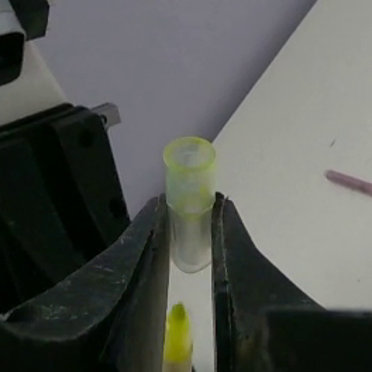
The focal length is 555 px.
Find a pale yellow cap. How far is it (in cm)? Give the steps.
Location: (189, 178)
Endpoints: (168, 205), (213, 205)
Apparent size = 213 − 168 = 45 px
Real size ≈ 1.1 cm
Distance = focal length × real size / apparent size = 555 × 1.1 / 45 = 13.6 cm
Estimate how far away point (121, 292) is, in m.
0.085
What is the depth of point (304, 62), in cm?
77.8
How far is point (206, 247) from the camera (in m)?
0.147
